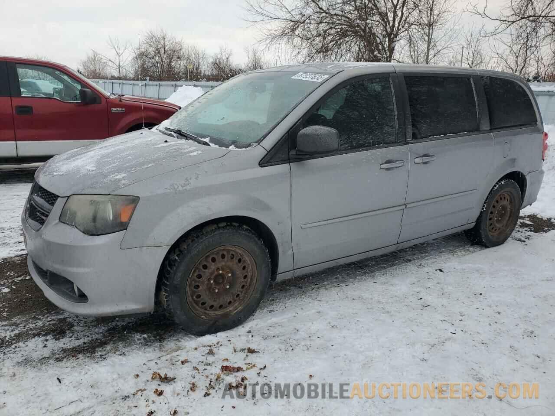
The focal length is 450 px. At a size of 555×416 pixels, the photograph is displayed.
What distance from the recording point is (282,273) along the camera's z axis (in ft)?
10.5

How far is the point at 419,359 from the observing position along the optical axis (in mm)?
2727

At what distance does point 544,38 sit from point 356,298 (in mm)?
11778

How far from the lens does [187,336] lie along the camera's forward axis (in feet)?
9.53

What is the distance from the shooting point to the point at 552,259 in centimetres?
448

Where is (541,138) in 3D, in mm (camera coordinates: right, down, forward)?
(2825, -744, 4812)

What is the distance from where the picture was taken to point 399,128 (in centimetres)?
362

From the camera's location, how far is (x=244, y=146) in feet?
9.94

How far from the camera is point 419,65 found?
3939mm

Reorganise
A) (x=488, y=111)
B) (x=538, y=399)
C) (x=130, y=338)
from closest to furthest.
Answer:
(x=538, y=399) → (x=130, y=338) → (x=488, y=111)

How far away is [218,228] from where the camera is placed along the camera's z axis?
9.19ft

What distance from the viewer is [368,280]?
383 centimetres

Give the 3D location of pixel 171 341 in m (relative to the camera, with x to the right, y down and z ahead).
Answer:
(-0.67, 0.84, 2.84)

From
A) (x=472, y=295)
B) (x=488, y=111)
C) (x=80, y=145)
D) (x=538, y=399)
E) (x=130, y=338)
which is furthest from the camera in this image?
(x=80, y=145)

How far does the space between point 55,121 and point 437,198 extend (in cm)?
554

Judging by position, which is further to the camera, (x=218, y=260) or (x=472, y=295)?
(x=472, y=295)

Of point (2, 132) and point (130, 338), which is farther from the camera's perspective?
point (2, 132)

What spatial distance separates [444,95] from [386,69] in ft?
2.27

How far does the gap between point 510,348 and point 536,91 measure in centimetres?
1045

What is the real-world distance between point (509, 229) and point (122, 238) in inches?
159

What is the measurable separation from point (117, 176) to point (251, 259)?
0.99m

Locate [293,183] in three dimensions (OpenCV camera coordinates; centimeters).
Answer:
(11, -17, 306)

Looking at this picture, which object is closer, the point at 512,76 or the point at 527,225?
the point at 512,76
